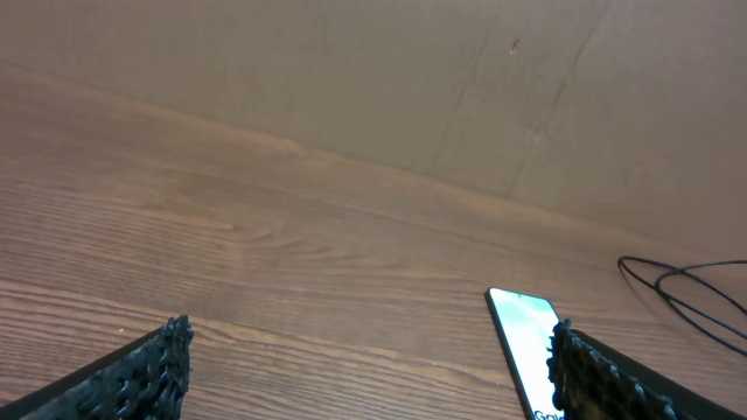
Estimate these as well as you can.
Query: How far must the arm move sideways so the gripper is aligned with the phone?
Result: right 152 mm
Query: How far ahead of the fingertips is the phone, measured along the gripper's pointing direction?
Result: 222 mm
